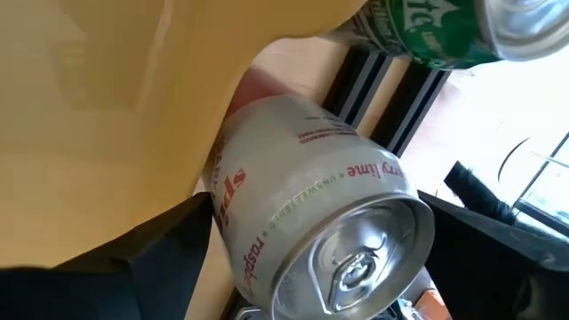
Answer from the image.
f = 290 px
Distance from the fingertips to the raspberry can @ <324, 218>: 36 mm.
